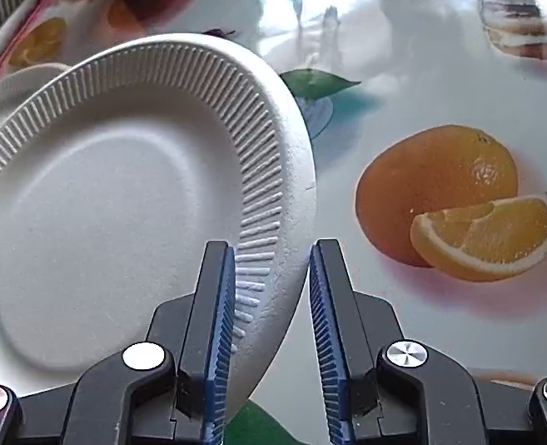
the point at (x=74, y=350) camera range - 15.8 centimetres
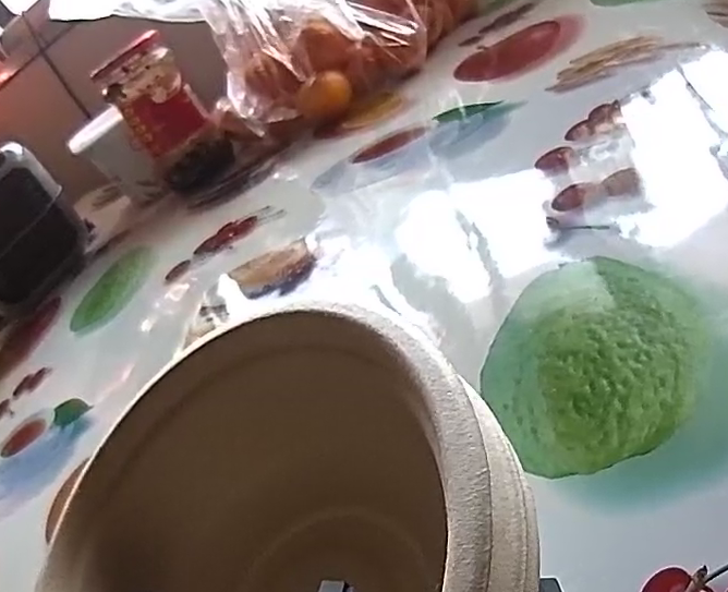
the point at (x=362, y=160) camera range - 40.3 centimetres
